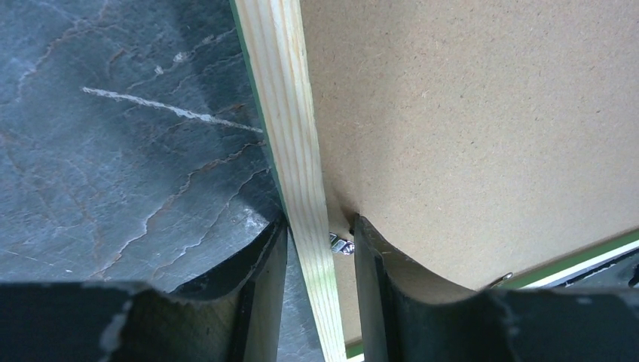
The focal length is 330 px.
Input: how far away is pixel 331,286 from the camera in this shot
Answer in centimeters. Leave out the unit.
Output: 18.3
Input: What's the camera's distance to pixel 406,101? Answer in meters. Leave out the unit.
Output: 0.128
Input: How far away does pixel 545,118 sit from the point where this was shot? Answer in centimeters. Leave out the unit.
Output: 15.9
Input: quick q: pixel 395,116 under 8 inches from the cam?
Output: Yep
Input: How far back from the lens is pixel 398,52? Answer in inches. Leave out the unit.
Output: 4.5
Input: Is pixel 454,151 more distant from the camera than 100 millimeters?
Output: Yep
